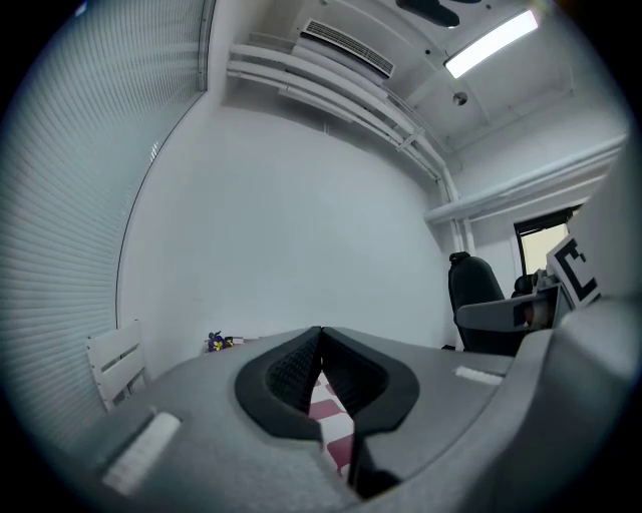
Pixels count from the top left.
Input: How far does the camera sit from the spot at (222, 300)? Tell me briefly.
Output: Close to 74.5 centimeters.
Input: How far does the camera sit from the spot at (257, 125)? Tell me briefly.
Output: Close to 100.6 centimeters.
Input: How far does the camera sit from the spot at (229, 306)? Tell me briefly.
Output: Close to 75.6 centimeters.
Input: How far does the camera sit from the spot at (188, 321)? Tell me briefly.
Output: Close to 63.9 centimeters.
Input: How far does the camera sit from the spot at (229, 277)? Tell me briefly.
Output: Close to 78.5 centimeters.
Input: How far does the camera sit from the spot at (322, 257)? Tell me briefly.
Output: Close to 106.4 centimeters.
Input: At what distance from the camera does the spot at (390, 164) appear? Answer in a sentence.
Output: The spot at (390, 164) sits about 174.5 centimeters away.
